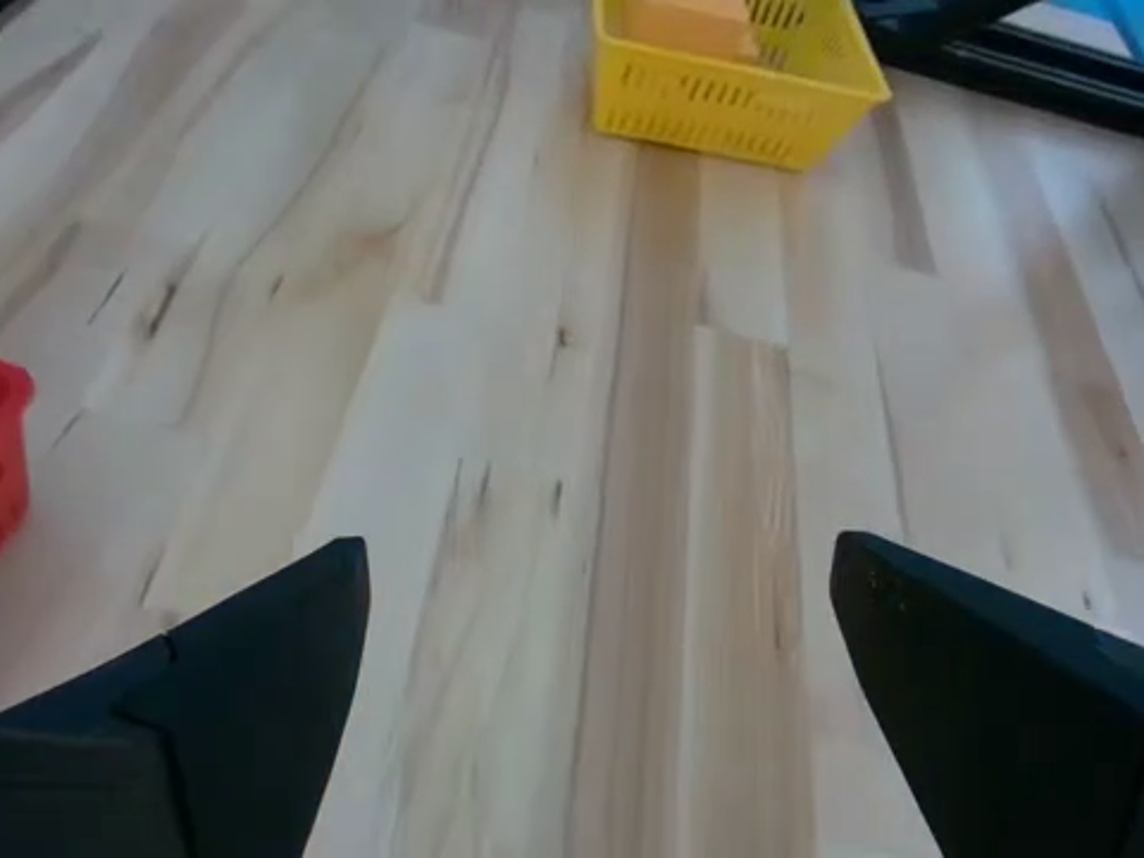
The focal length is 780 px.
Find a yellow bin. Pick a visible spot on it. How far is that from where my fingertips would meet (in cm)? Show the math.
Where the fingertips would meet: at (601, 572), depth ~ 11.0 cm
Yellow bin: at (768, 110), depth ~ 39.2 cm
Ahead = object depth - fingertip depth = 39.2 - 11.0 = 28.2 cm
Right of the fingertips ~ 11.2 cm
Down from the fingertips ~ -18.5 cm
Straight-line distance = sqrt(ahead**2 + right**2 + down**2) = sqrt(28.2**2 + 11.2**2 + (-18.5)**2) = 35.5 cm
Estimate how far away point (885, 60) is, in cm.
52.5
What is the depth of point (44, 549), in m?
0.233
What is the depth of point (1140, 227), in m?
0.472
